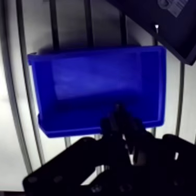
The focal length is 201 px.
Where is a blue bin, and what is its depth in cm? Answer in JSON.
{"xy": [94, 83], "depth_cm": 30.1}
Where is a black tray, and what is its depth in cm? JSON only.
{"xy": [177, 26], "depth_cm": 27.2}
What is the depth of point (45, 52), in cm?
28.5
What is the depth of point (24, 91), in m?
0.303
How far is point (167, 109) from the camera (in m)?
0.321
